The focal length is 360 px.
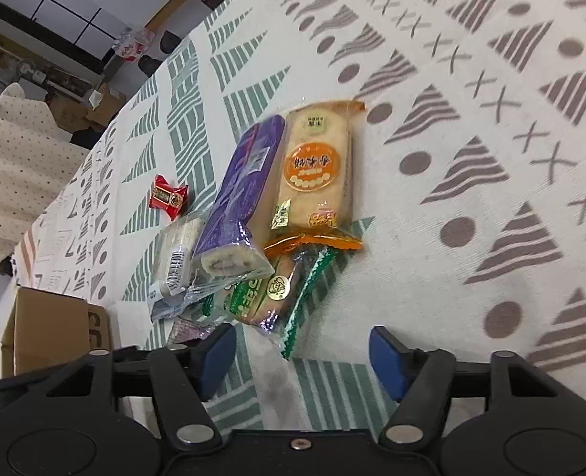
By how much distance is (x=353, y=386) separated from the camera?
0.156m

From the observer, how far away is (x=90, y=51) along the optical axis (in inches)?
99.59

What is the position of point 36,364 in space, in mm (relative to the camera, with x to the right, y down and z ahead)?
(-211, 102, 223)

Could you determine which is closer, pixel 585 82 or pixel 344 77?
pixel 585 82

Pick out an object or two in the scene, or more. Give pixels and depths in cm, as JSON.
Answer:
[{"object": "green-edged pack", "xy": [278, 293], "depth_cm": 18.1}, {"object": "purple roll", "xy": [238, 198], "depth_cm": 19.6}, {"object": "box", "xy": [51, 332], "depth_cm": 25.2}, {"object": "orange pack", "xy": [315, 169], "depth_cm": 18.4}]

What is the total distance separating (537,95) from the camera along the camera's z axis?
0.141 metres

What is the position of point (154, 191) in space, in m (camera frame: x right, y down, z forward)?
(-0.134, -0.046, 0.326)

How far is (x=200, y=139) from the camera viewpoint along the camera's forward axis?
32.1 cm

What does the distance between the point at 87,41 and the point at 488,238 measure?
3.470m

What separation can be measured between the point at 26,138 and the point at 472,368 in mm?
1049

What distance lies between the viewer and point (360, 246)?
0.174m

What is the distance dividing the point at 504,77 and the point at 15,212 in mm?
1035

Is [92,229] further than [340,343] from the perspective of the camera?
Yes

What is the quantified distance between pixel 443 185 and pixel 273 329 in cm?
11.3

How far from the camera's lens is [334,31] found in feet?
0.822

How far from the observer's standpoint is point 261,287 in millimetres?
187

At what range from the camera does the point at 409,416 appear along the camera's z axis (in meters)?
0.061
